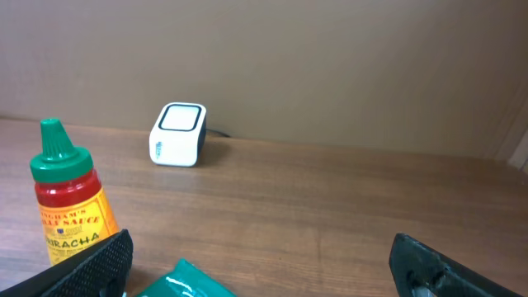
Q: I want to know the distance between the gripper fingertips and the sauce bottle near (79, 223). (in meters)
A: 0.194 meters
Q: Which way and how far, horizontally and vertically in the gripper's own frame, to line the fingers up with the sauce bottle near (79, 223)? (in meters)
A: left: 0.149 meters, then down: 0.075 meters
